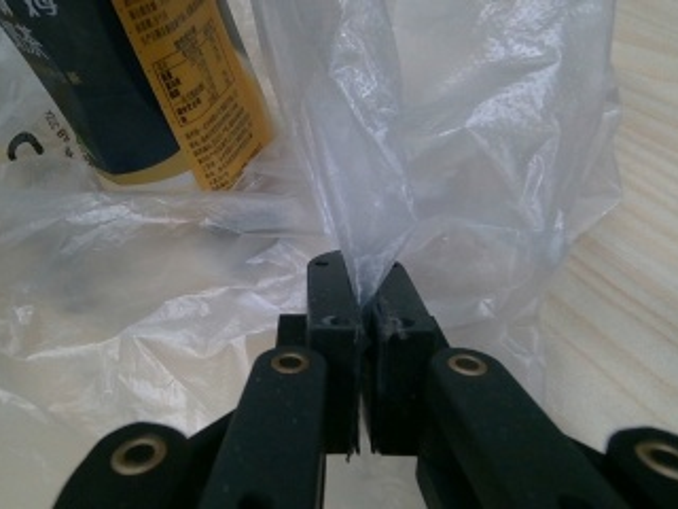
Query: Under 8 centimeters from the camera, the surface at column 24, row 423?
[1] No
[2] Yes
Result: 1
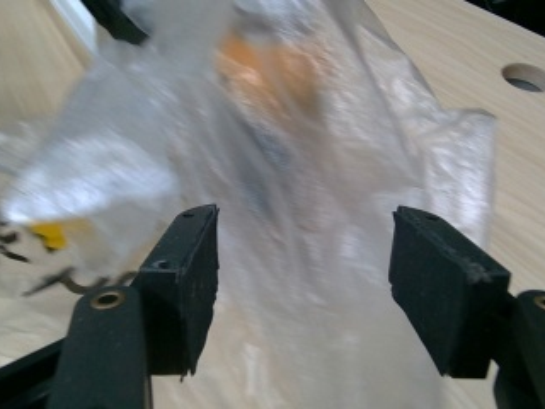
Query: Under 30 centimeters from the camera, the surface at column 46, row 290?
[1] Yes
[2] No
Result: 1
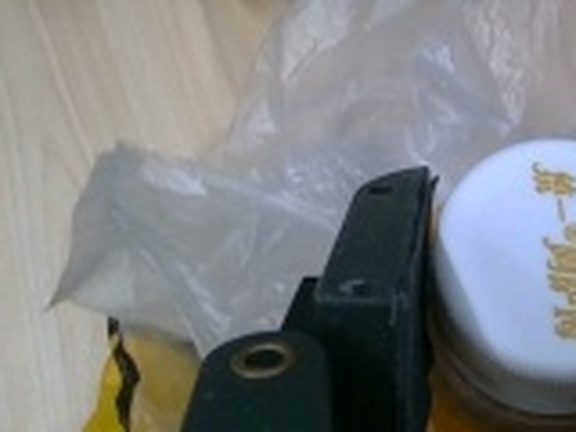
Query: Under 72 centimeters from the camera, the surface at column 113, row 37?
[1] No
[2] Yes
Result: 2
